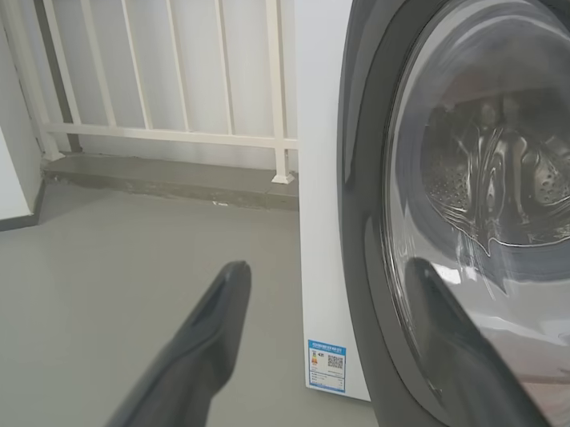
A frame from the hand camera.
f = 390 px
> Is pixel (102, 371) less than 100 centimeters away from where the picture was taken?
Yes
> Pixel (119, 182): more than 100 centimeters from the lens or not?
Yes
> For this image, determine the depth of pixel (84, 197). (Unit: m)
Roughly 1.518 meters
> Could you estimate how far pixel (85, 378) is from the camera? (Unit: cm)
Roughly 74.9 centimeters
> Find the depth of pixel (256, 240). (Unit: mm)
Roughly 1164 millimeters
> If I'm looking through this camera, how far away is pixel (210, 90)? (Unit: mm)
Roughly 1293 millimeters
